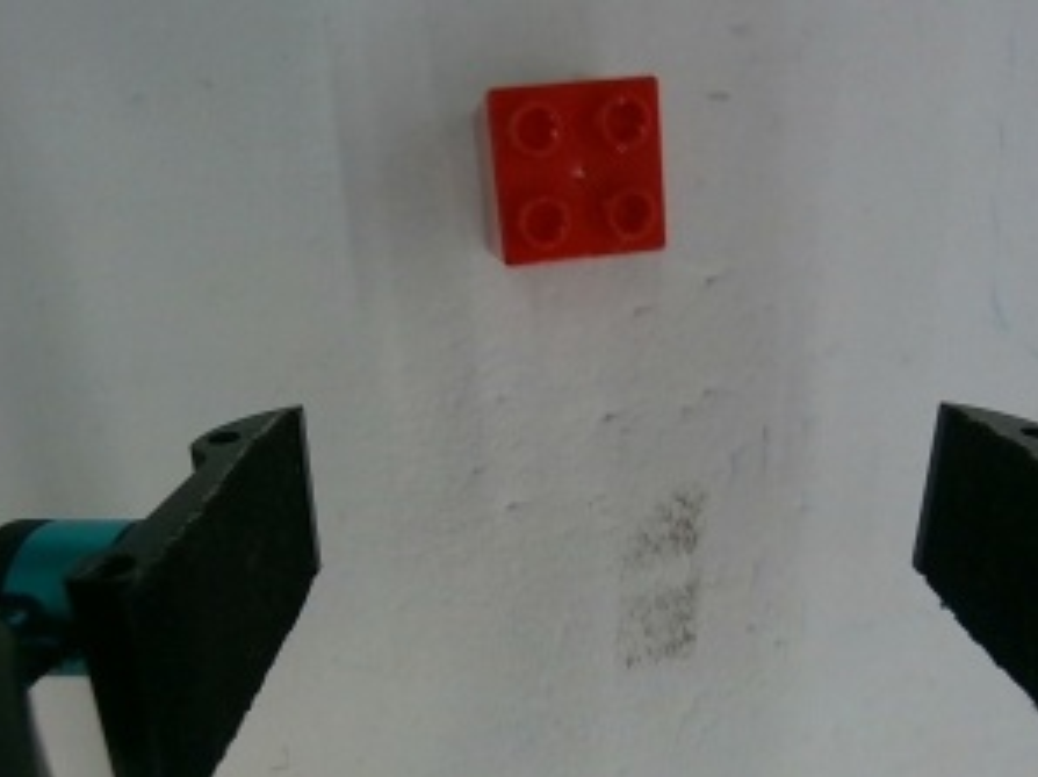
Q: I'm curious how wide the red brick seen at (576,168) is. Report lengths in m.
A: 0.030
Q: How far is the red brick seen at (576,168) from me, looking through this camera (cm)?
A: 13.8
